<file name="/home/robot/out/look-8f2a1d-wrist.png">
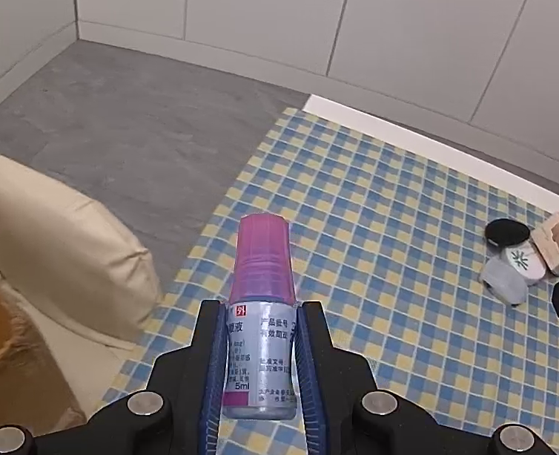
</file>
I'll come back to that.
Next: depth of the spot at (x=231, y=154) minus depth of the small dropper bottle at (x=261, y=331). 1057 millimeters
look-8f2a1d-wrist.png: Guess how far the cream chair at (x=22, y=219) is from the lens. 320 millimeters
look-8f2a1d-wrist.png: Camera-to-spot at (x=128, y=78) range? 1313 millimeters
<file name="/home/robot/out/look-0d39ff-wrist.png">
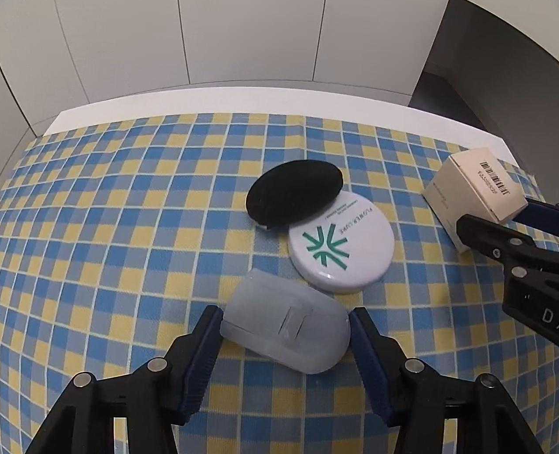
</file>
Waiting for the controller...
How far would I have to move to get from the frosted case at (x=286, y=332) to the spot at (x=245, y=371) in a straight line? 28 millimeters
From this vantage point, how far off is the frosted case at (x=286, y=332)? 105 millimeters
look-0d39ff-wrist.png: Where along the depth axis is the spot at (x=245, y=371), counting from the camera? 108 millimeters
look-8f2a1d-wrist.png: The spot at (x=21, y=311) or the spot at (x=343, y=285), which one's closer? the spot at (x=21, y=311)
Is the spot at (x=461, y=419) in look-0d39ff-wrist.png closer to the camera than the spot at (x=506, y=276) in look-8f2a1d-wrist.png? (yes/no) yes
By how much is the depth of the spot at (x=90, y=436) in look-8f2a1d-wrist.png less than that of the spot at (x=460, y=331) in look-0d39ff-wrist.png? 56 millimeters
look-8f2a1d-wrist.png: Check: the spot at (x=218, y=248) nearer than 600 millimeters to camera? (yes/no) yes
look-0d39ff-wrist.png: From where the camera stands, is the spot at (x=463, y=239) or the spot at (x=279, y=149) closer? the spot at (x=463, y=239)
